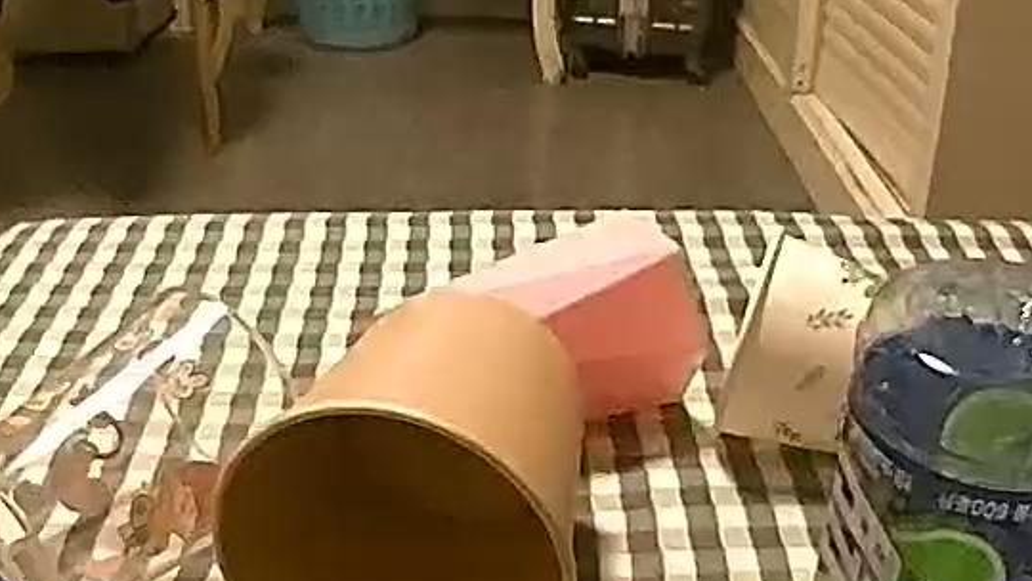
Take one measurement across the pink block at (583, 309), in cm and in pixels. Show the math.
Actual span ≈ 6.1 cm
Edge pixels: (553, 240), (627, 412)
Span in the image = √((627 − 553)² + (412 − 240)²) = 187 px
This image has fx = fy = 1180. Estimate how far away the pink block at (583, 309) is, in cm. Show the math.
Depth = focal length × actual span ÷ span in the image = 1180 × 6.1 ÷ 187 = 38.5 cm
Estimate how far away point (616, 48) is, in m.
2.378
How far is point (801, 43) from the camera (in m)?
1.974
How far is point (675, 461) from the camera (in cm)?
37.2
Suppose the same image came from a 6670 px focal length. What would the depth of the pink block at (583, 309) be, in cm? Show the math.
Depth = focal length × actual span ÷ span in the image = 6670 × 6.1 ÷ 187 = 217.6 cm
